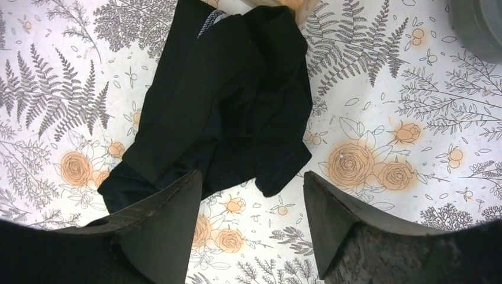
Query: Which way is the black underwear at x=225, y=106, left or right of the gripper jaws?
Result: For the black underwear at x=225, y=106, it's left.
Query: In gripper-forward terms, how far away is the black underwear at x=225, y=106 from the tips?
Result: Approximately 0.072m.
